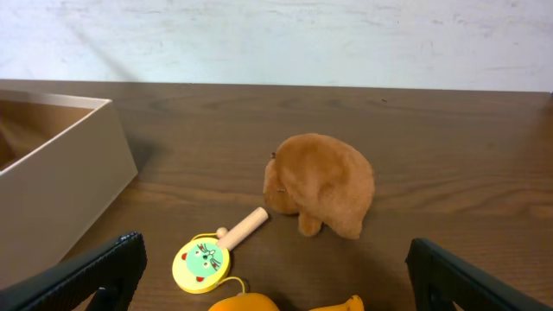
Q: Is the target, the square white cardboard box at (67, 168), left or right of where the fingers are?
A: Left, no doubt.
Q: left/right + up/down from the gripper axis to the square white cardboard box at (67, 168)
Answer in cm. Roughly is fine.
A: Move the gripper 19 cm left and 4 cm down.
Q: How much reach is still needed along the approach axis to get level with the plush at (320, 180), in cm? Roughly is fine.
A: It's 14 cm.
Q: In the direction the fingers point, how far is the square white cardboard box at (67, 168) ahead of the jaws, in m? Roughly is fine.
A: The square white cardboard box at (67, 168): 0.15 m.
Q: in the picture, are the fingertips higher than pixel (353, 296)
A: Yes.
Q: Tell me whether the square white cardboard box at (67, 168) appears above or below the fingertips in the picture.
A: The square white cardboard box at (67, 168) appears above the fingertips in the picture.
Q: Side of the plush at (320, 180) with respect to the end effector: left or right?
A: Right, judging by the image.
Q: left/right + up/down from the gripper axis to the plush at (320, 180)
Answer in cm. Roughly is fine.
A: Aligning the claw with the plush at (320, 180) in the gripper's own frame takes 4 cm right and 5 cm down.
